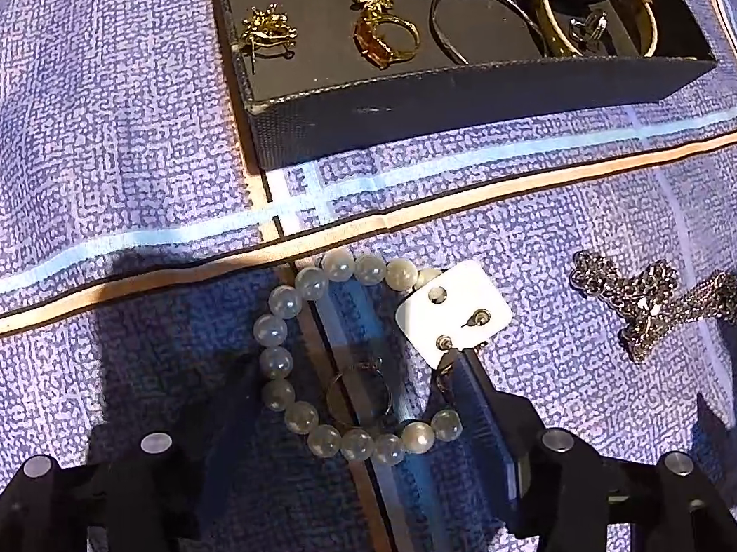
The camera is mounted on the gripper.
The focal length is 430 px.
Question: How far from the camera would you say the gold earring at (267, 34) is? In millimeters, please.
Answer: 138 mm.

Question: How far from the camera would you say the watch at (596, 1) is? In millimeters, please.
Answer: 161 mm.

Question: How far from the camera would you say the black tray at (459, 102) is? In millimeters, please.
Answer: 127 mm.

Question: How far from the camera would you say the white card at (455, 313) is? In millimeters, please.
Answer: 123 mm.

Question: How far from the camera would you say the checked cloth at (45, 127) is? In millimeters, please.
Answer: 123 mm.

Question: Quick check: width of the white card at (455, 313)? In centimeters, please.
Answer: 3 cm.

